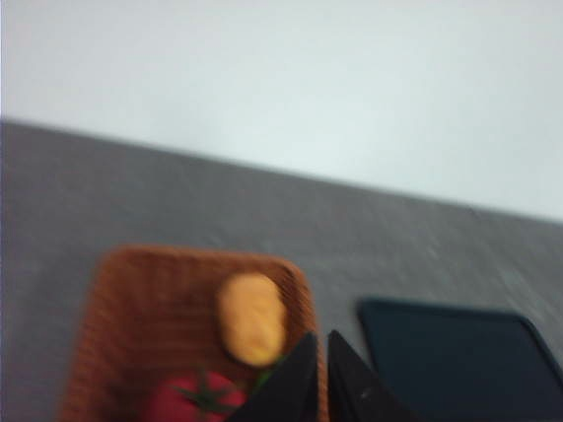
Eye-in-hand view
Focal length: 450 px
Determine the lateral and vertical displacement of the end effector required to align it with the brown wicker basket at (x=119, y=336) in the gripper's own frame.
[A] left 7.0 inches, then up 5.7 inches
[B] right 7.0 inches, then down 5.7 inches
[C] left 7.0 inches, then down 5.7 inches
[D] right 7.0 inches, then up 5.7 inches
C
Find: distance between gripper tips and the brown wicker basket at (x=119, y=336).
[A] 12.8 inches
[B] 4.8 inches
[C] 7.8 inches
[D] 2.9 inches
A
